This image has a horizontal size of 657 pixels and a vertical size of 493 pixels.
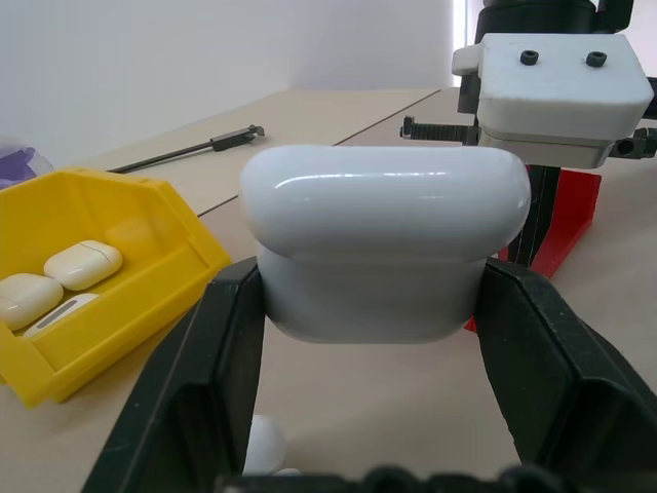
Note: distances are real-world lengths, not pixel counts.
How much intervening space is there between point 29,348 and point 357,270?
163mm

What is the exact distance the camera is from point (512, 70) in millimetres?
122

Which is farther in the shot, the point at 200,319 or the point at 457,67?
the point at 457,67

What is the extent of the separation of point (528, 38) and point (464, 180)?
9.7 cm

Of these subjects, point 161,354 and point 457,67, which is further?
point 457,67

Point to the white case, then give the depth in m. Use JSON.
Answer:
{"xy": [386, 245], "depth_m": 0.070}

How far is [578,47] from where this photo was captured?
12.6cm

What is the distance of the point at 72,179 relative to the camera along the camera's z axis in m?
0.29

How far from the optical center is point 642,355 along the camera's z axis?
0.16m

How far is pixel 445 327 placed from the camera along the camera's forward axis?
91 millimetres

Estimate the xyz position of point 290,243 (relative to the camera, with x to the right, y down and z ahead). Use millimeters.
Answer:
(-6, -1, 70)

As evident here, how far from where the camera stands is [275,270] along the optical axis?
0.279 feet

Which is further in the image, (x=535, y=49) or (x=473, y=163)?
(x=535, y=49)

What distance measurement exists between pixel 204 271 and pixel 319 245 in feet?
0.55

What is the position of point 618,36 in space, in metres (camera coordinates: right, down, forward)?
(0.094, -0.068, 0.127)

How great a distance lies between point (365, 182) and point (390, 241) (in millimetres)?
11

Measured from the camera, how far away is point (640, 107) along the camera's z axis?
109 millimetres

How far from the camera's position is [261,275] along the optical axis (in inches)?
3.56
